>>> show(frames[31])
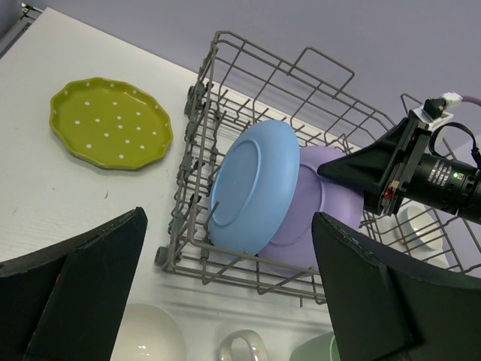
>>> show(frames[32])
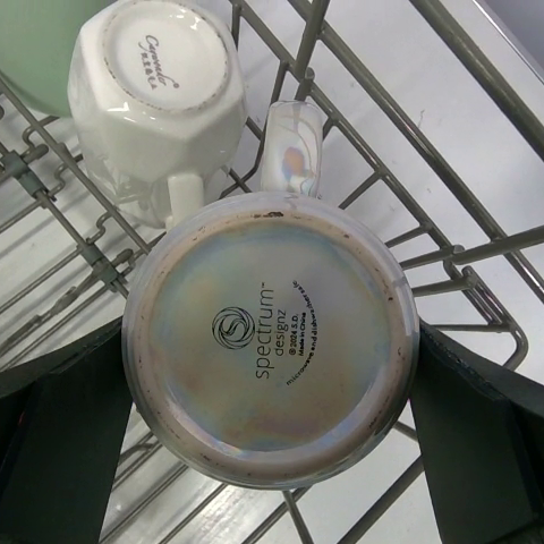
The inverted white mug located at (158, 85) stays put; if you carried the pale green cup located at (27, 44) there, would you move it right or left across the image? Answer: right
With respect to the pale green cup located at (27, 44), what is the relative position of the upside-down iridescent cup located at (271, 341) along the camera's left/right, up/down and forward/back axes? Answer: right: 126 millimetres, down: 132 millimetres, back: 98 millimetres
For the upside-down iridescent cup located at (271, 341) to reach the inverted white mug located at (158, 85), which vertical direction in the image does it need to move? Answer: up
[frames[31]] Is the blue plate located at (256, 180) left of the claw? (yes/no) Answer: no
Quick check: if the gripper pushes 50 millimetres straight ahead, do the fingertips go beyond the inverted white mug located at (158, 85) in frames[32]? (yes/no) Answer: no
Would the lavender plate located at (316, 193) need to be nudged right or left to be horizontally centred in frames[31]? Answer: left
